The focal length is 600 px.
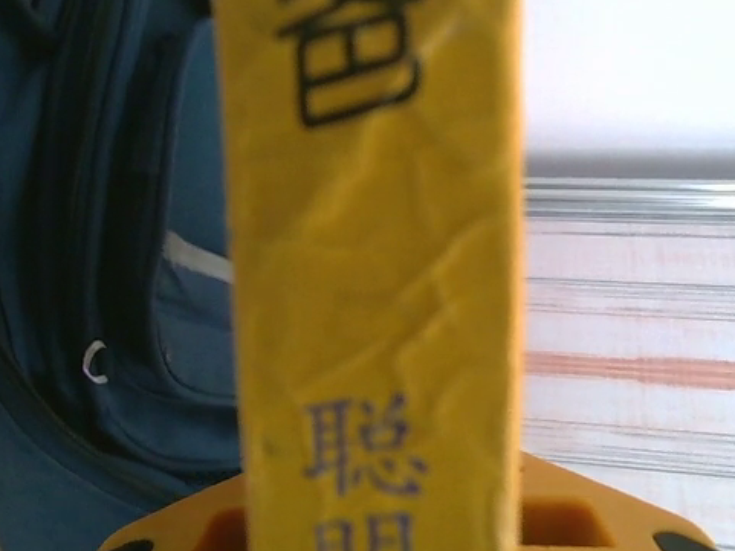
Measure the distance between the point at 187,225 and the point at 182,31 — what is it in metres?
0.073

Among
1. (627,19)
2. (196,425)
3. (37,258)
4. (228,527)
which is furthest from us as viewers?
(627,19)

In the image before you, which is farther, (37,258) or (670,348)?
(670,348)

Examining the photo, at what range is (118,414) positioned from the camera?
0.208 metres

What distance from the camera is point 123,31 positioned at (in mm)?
196

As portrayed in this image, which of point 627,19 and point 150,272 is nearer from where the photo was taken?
point 150,272

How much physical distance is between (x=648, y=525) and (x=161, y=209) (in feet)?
0.586

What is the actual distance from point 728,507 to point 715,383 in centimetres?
14.1

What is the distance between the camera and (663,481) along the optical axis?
0.681 meters

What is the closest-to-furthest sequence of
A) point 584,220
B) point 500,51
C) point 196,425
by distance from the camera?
point 500,51
point 196,425
point 584,220

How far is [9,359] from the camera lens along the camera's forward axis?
16.9cm

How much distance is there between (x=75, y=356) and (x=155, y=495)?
59 millimetres

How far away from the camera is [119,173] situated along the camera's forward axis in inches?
7.83

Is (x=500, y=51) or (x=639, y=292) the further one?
(x=639, y=292)

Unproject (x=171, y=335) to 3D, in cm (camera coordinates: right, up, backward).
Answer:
(-7.0, -2.1, -21.8)

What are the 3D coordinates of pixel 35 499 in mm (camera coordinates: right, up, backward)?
(-106, -72, -196)

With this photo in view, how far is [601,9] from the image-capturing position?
62.0cm

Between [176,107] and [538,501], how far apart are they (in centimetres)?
18.4

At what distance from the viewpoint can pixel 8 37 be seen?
170 mm

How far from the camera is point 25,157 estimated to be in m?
0.180

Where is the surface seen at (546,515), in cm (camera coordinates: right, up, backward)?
(2.2, -2.9, -7.2)

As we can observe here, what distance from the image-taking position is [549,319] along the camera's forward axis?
0.787 m

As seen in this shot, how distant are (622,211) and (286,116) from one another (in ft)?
2.857
